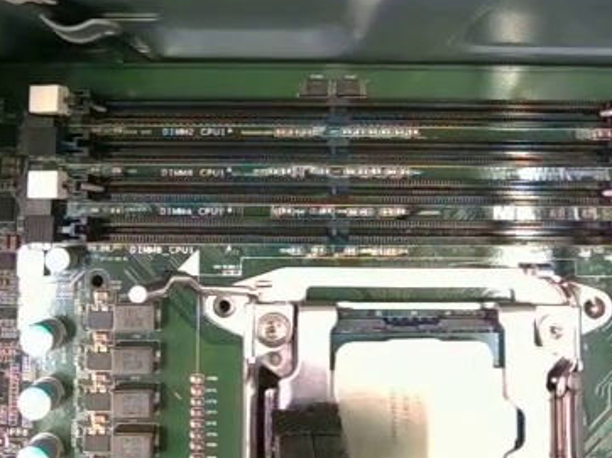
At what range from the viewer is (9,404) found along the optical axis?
16.8 cm

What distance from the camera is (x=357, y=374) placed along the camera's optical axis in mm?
166

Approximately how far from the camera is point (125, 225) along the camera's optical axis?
0.17m

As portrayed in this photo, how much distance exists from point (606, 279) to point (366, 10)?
9.5cm

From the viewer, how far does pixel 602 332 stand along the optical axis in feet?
0.58

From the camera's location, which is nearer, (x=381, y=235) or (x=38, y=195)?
(x=38, y=195)

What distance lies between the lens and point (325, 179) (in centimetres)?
17.2

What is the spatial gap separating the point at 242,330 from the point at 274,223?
0.03 metres

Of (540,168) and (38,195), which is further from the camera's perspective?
(540,168)

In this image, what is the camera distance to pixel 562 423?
0.17m

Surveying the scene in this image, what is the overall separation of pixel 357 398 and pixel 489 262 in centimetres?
4.8

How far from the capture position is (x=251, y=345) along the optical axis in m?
0.17

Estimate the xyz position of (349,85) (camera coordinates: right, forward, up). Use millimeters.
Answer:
(11, 172, 37)

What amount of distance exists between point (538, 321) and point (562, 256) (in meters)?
0.02

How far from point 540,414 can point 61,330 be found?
119 millimetres

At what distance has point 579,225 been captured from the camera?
0.574 ft

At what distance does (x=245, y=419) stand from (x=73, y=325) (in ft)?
0.16

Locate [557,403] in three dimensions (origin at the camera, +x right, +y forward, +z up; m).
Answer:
(0.061, 0.171, -0.042)

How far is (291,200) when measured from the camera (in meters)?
0.17

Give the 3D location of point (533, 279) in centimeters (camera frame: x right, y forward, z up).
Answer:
(5.7, 17.4, -1.2)
